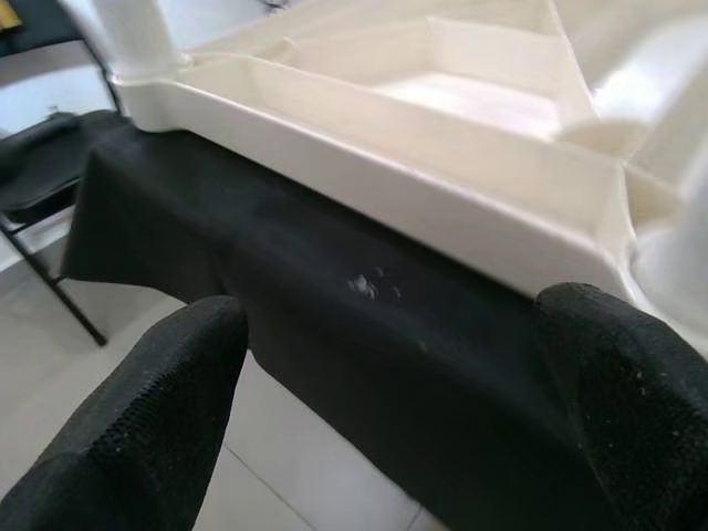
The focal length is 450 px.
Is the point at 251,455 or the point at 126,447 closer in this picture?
the point at 126,447

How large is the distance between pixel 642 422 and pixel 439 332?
107mm

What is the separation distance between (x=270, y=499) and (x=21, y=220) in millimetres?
721

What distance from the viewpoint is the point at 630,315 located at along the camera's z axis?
7.8cm

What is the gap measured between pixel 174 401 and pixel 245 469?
88.5 cm

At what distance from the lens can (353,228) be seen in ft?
0.722

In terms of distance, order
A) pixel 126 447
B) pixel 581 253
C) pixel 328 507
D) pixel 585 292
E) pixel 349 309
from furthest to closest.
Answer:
1. pixel 328 507
2. pixel 349 309
3. pixel 581 253
4. pixel 585 292
5. pixel 126 447

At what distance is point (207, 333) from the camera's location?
7.8 centimetres

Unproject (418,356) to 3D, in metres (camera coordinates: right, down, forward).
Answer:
(0.023, 0.037, 0.173)

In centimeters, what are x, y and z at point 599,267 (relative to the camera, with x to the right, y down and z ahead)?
(6.7, 0.2, 12.6)

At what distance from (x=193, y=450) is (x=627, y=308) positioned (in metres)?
0.079

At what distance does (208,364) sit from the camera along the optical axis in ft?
0.254

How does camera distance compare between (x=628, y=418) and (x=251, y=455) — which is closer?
(x=628, y=418)

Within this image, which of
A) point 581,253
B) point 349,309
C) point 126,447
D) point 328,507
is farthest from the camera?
point 328,507

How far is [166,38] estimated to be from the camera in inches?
11.18

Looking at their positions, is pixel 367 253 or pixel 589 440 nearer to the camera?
pixel 589 440

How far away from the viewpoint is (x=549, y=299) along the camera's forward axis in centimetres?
9.7

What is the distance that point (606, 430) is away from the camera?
2.94 inches

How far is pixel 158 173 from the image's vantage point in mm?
284

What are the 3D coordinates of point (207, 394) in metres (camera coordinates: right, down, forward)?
(-0.026, 0.023, 0.076)

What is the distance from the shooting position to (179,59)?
0.293m

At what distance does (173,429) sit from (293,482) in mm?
864

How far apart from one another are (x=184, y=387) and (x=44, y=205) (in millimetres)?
1013
